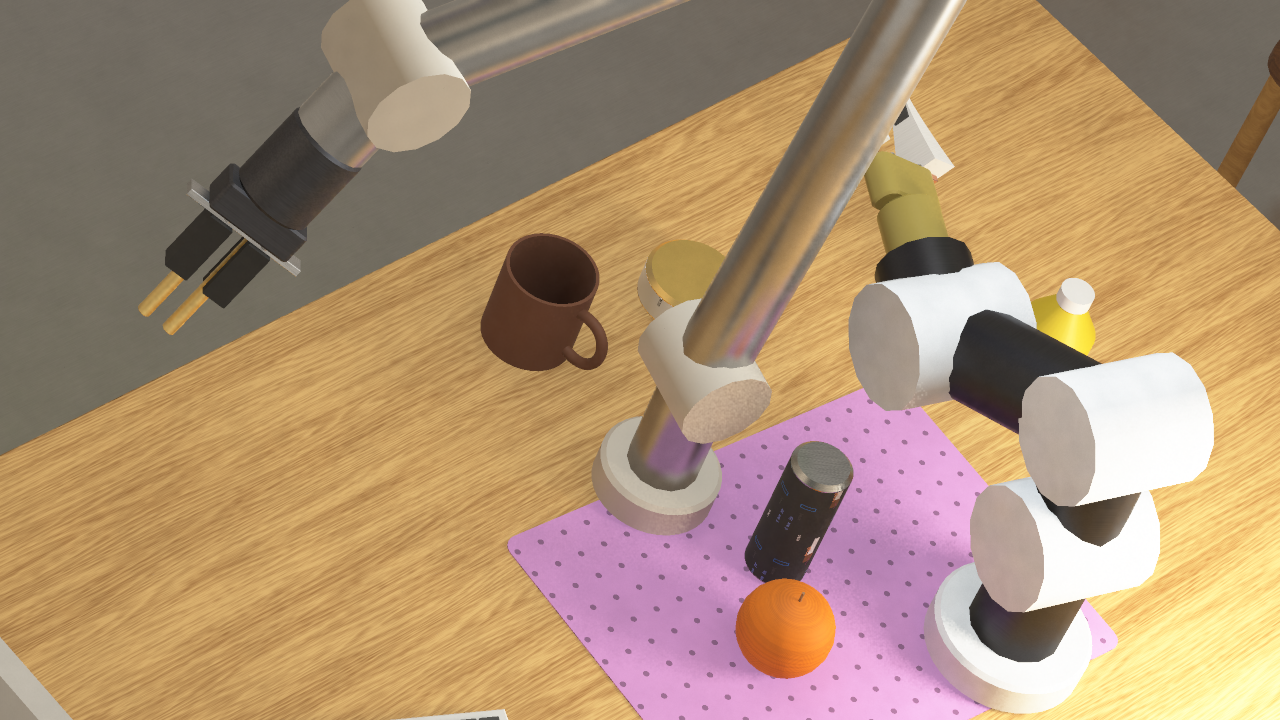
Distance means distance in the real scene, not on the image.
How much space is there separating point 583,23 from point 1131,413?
0.601 metres

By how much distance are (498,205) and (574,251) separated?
4.780ft

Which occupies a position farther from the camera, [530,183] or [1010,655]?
[530,183]

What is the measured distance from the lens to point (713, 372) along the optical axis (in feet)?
12.353

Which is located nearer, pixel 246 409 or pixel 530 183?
pixel 246 409

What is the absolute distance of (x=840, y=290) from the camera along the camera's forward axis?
413.8 centimetres

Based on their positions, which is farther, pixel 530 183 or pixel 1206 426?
pixel 530 183

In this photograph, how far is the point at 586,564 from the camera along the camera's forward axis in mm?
3848

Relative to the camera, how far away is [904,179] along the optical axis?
12.707ft

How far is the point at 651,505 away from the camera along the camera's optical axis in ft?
12.677

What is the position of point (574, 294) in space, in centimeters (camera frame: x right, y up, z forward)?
(-5.5, 5.5, 399.0)

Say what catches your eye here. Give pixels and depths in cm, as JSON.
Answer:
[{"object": "can", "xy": [799, 512], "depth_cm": 381.8}]

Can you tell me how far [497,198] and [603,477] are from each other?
157.5cm

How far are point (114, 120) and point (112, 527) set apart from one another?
1656 millimetres

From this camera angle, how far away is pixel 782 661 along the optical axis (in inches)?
148.94

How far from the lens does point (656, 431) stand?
12.592 feet

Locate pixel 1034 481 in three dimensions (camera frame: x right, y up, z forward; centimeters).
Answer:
(31.1, -9.6, 373.0)

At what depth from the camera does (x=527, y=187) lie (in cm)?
544.9
